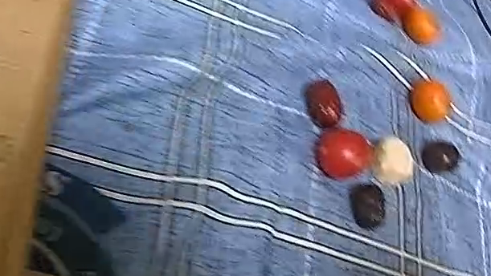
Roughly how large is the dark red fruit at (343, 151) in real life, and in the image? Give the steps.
True span ≈ 2.8 cm
Opposite edges: (343, 129), (343, 178)
Span in the image = 178 − 129 = 49 px
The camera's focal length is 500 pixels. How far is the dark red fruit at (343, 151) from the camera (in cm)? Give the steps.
Depth = focal length × true span / span in the image = 500 × 2.8 / 49 = 28.6 cm
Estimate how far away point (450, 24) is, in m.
0.41
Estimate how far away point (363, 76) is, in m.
0.34
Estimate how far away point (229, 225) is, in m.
0.24
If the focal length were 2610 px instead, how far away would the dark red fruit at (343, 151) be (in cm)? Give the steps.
Depth = focal length × true span / span in the image = 2610 × 2.8 / 49 = 149.1 cm
